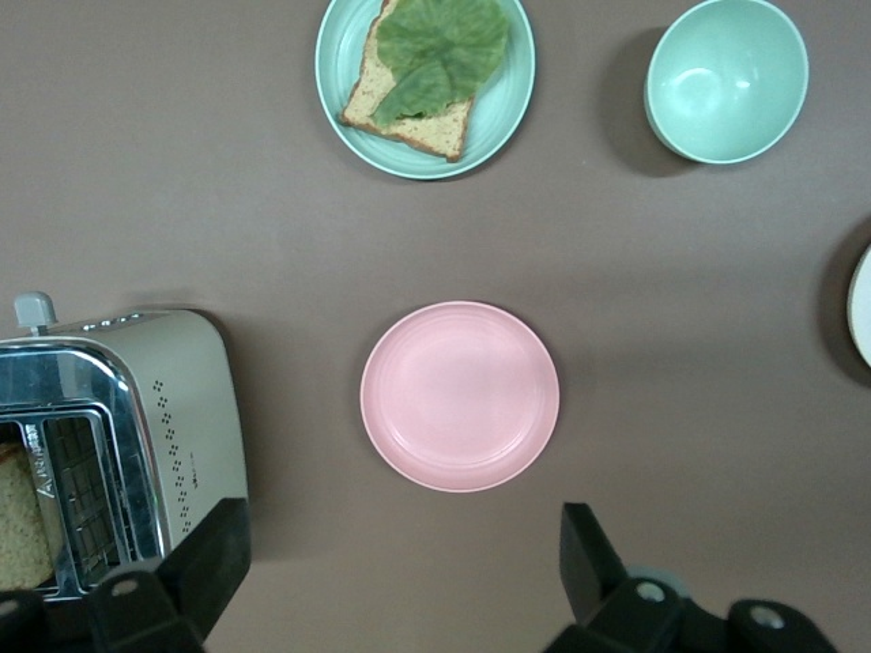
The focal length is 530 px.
(1) Looking at the gripper, is the pink plate at column 460, row 387 off to its left or its right?
Solution: The pink plate at column 460, row 387? right.
(2) How far do the fingertips need to slide left or right to match up with the light blue plate at column 504, row 101? Use centimeters.
Solution: I'd say 7.0 centimeters to the right.
(3) What's the approach distance from the fingertips to the light blue plate at column 504, row 101? Use centimeters.
Solution: Estimated 35.0 centimeters.
